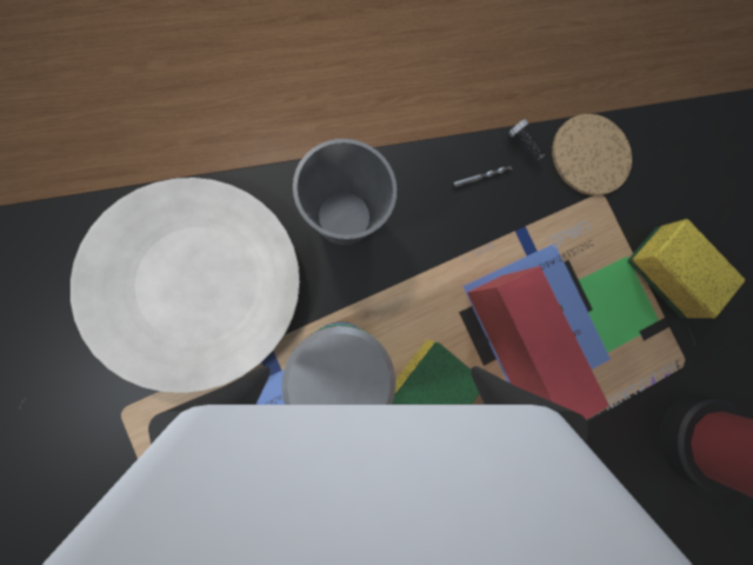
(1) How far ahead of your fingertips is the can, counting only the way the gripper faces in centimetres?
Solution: 1.7 centimeters
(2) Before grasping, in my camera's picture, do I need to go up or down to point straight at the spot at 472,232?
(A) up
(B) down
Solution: (A) up
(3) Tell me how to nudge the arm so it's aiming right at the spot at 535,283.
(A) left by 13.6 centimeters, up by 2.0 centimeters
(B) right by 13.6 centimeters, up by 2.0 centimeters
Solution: (B) right by 13.6 centimeters, up by 2.0 centimeters
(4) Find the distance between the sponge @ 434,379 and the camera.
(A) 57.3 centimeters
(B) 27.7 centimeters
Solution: (B) 27.7 centimeters
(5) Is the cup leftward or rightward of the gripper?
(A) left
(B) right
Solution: (A) left
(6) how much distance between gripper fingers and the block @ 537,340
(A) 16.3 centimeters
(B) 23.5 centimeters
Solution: (A) 16.3 centimeters
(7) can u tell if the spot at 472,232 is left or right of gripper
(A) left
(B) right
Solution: (B) right
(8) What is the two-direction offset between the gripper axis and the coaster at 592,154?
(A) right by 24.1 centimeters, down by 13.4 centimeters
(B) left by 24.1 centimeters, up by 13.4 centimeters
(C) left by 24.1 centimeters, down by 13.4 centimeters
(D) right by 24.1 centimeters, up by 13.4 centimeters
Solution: (D) right by 24.1 centimeters, up by 13.4 centimeters
